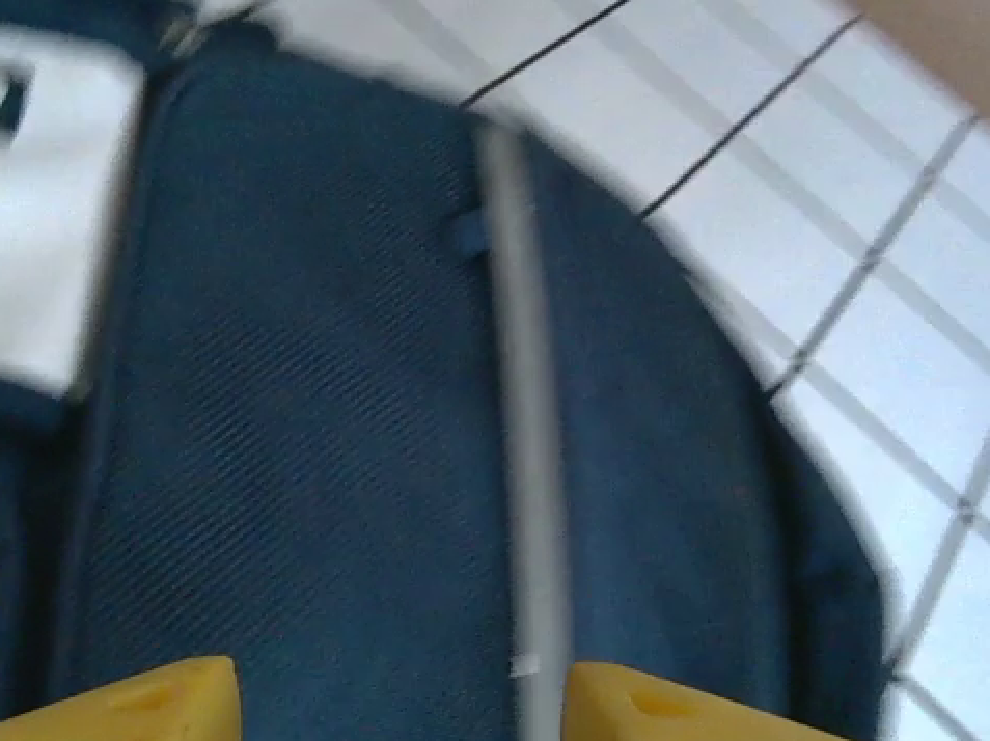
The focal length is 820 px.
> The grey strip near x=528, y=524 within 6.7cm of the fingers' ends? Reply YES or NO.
NO.
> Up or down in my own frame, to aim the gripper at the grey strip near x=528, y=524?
Down.
